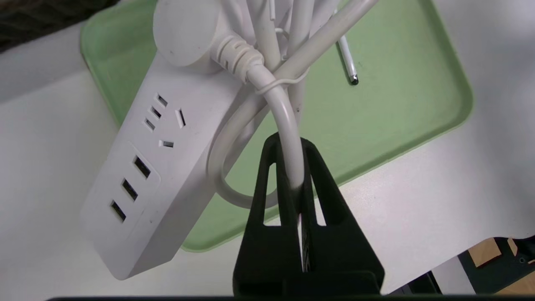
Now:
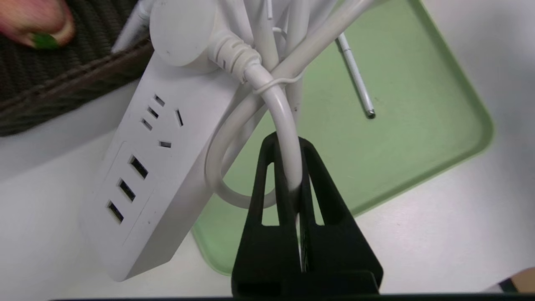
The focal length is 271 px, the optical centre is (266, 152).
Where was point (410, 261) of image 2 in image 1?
[384, 233]
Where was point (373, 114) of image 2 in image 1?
[356, 80]
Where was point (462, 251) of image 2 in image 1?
[434, 222]
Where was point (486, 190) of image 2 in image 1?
[460, 162]
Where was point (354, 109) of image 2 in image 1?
[337, 75]
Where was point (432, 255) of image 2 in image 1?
[406, 227]
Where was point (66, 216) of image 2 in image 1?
out of view
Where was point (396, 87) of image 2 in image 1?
[380, 51]
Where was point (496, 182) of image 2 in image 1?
[471, 155]
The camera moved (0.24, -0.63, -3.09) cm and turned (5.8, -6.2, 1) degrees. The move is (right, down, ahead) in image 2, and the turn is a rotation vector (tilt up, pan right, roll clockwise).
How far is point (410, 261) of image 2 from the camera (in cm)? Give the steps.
In image 1: (384, 233)
Lens distortion: small
Without the rotation = (384, 233) rotated by (-5.8, 6.2, -1) degrees = (428, 267)
Shift in x = 428 - 410 = 18 px
Pixels from centre = 428 - 266 = 162 px
Depth = (focal length · move right - pixels from centre · move ahead) / shift = (271 · 0.24 - 162 · (-3.09)) / 18 = (65.04 - (-500.58)) / 18 = 565.62 / 18 = 31.4 cm
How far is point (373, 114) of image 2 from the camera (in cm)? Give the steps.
In image 1: (356, 80)
Lens distortion: small
Without the rotation = (356, 80) rotated by (-5.8, 6.2, -1) degrees = (386, 104)
Shift in x = 386 - 373 = 13 px
Pixels from centre = 386 - 266 = 120 px
Depth = (focal length · move right - pixels from centre · move ahead) / shift = (271 · 0.24 - 120 · (-3.09)) / 13 = (65.04 - (-370.8)) / 13 = 435.84 / 13 = 33.5 cm
